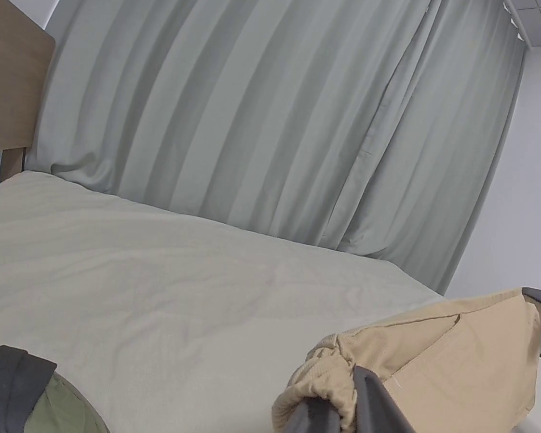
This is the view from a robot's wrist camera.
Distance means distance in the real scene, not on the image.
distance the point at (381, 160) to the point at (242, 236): 34.7 inches.
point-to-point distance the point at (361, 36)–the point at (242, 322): 53.1 inches.
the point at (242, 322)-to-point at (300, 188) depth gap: 31.5 inches.
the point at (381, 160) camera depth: 51.8 inches.
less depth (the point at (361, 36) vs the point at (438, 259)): The point at (361, 36).
